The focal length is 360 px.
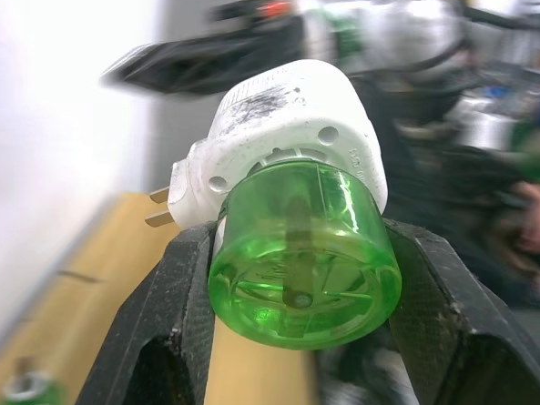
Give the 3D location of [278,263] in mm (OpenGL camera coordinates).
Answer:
(2, -12, -73)

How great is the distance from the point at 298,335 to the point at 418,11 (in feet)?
0.94

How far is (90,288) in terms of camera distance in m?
0.39

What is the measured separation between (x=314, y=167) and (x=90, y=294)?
1.250ft

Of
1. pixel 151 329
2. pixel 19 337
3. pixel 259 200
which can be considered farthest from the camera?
pixel 19 337

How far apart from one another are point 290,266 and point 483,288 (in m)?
0.04

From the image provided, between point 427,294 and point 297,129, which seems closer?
point 427,294

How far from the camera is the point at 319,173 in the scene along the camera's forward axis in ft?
0.28

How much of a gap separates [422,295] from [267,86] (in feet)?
0.25

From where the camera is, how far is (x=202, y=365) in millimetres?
69

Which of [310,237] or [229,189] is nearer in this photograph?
[310,237]

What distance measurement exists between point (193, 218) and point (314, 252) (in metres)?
0.06

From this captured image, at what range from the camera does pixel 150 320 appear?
6.0 cm

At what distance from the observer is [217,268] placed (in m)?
0.07

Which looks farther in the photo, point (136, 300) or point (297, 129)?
point (297, 129)

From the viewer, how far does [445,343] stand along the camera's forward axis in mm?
62

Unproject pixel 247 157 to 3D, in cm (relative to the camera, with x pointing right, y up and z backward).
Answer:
(-0.6, 1.2, -9.8)

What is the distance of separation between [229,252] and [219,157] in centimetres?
3.4

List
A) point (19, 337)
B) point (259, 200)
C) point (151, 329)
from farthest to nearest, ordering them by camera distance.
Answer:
point (19, 337), point (259, 200), point (151, 329)

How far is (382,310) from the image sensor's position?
3.09 inches

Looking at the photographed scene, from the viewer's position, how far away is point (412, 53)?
0.29 meters

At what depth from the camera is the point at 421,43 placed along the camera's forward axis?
0.29 metres

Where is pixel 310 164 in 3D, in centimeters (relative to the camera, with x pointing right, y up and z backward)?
(1.0, 0.9, -8.8)
